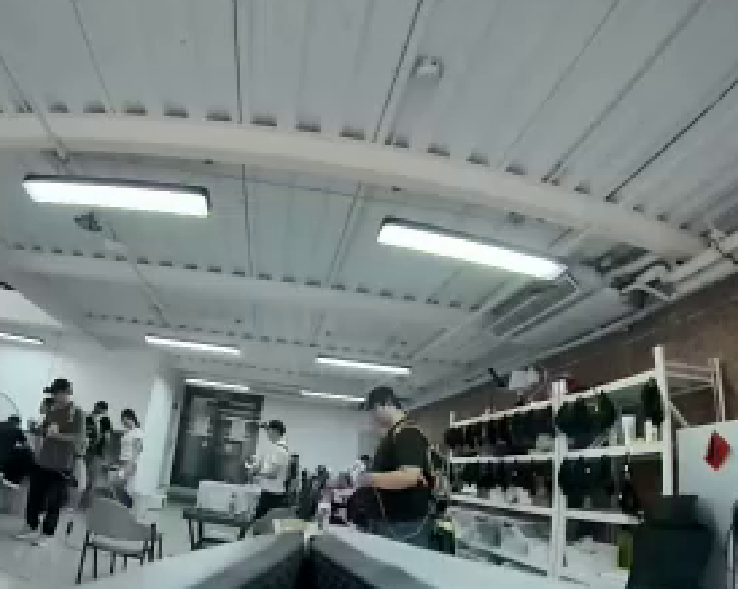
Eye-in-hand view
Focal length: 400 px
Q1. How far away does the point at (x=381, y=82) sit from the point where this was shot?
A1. 186 centimeters.

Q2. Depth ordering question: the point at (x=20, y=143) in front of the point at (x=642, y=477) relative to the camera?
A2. Yes.

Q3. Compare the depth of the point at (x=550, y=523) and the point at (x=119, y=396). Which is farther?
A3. The point at (x=119, y=396).

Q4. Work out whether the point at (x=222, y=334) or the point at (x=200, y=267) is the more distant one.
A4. The point at (x=222, y=334).

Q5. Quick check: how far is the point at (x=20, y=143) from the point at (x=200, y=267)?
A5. 205 centimeters.

